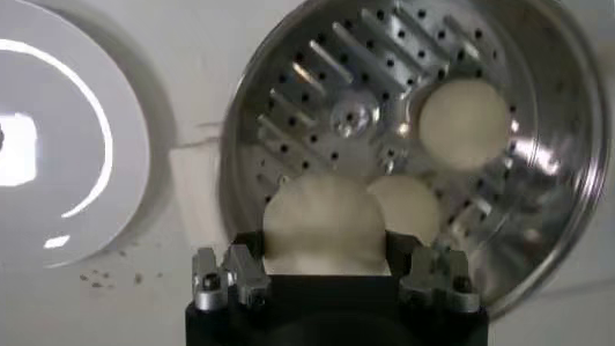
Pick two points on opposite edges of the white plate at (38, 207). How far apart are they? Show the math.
Actual span ≈ 31.1 cm
Edge pixels: (40, 8), (40, 266)
Span in the image = 266 - 8 = 258 px
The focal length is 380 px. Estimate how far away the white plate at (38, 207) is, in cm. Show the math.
Distance = focal length × actual span / span in the image = 380 × 31.1 / 258 = 45.8 cm
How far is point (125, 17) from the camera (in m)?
0.42
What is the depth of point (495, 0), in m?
0.29
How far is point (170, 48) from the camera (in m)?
0.44
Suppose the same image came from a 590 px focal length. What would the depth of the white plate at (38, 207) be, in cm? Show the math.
Distance = focal length × actual span / span in the image = 590 × 31.1 / 258 = 71.1 cm
